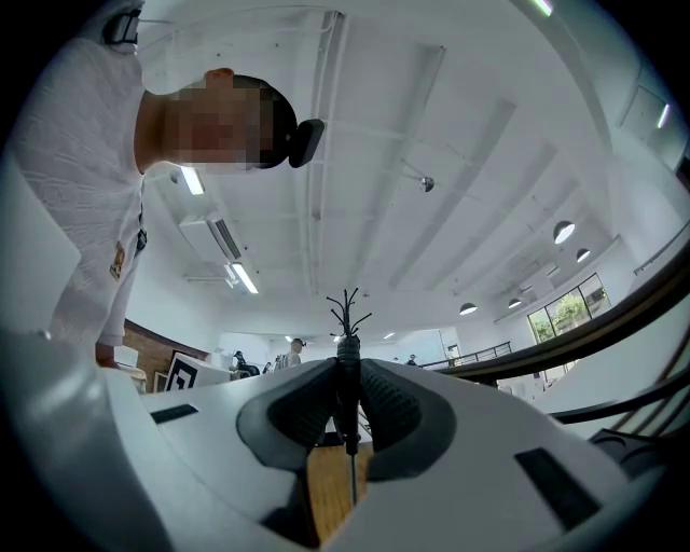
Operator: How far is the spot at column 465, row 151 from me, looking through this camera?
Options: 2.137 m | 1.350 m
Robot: 2.137 m
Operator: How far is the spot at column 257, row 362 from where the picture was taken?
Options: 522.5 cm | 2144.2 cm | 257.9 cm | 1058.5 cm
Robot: 522.5 cm
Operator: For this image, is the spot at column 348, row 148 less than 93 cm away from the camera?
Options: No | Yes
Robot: No
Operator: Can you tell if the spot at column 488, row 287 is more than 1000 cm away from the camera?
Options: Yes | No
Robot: No
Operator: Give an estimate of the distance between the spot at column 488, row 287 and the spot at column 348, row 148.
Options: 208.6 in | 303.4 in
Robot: 303.4 in
